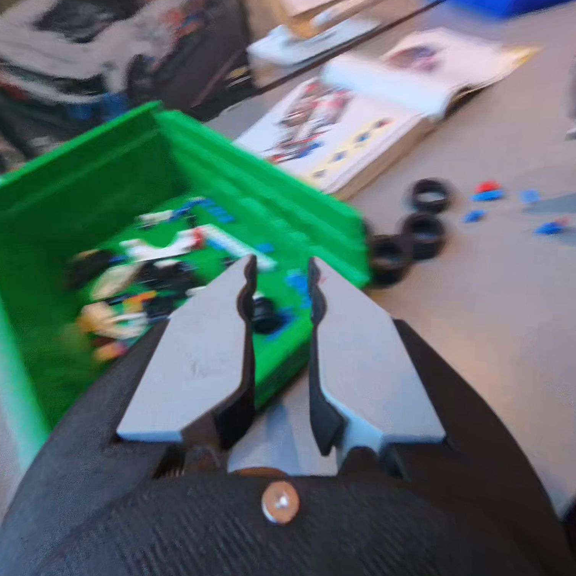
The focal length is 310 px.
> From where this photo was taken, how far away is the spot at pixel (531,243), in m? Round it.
0.28m
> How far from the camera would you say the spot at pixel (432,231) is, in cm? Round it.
30cm
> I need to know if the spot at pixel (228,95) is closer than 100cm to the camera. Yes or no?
yes
